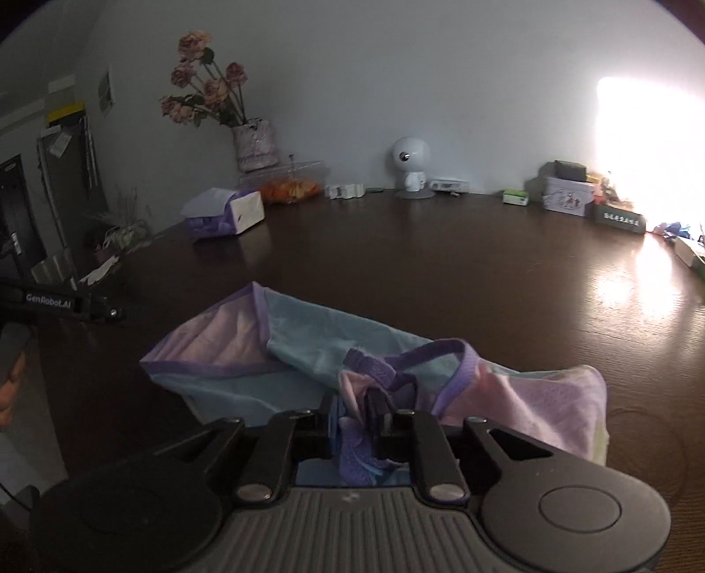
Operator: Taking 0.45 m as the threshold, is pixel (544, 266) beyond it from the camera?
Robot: No.
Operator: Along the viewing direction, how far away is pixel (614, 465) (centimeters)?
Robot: Looks like 12.5 cm.
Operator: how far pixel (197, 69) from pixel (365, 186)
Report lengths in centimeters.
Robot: Straight line: 66.9 cm.
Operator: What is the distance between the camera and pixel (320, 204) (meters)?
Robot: I'd say 0.708 m.
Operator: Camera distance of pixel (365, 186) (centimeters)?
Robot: Approximately 82.3 cm.
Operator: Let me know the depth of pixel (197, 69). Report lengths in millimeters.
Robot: About 710 mm from the camera.
